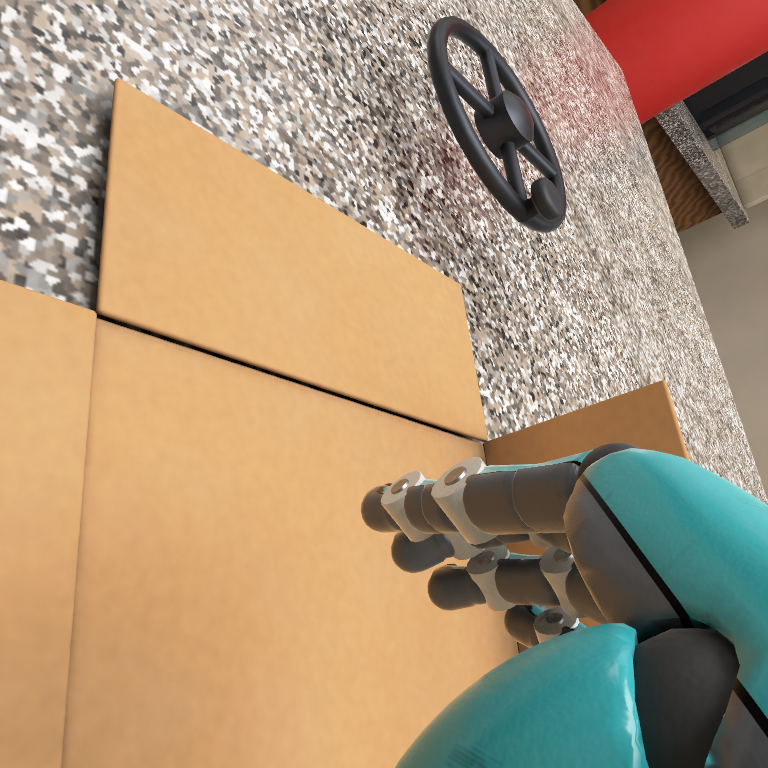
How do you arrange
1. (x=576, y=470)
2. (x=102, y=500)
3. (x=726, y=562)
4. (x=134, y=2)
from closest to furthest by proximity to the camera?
(x=726, y=562) → (x=576, y=470) → (x=102, y=500) → (x=134, y=2)

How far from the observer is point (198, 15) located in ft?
1.044

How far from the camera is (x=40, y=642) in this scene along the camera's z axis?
0.540 feet

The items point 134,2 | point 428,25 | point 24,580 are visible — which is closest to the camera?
point 24,580

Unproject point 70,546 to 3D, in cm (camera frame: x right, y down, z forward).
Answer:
(-8.2, 4.2, 17.8)

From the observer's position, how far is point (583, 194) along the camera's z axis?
0.732m

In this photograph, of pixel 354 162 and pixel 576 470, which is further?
pixel 354 162

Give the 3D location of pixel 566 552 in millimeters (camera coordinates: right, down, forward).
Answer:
(33, 30, 121)

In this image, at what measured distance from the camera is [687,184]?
2.117 metres

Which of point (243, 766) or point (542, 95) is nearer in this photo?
point (243, 766)

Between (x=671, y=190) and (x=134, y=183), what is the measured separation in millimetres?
2208

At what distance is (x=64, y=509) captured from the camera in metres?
0.180

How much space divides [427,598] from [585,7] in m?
2.243

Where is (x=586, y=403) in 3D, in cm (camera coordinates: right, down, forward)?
(15.7, 1.5, 52.6)

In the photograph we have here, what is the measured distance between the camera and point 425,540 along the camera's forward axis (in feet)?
0.442

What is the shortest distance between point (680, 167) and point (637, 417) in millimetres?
2006

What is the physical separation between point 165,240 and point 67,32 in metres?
0.091

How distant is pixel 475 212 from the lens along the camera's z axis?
48.9 centimetres

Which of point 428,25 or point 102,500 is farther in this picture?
point 428,25

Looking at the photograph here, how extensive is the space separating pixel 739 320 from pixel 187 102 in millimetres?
2711

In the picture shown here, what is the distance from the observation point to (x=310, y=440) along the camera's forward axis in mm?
265

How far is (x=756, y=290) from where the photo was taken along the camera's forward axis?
2.573m

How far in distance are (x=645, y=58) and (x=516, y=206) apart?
1169mm
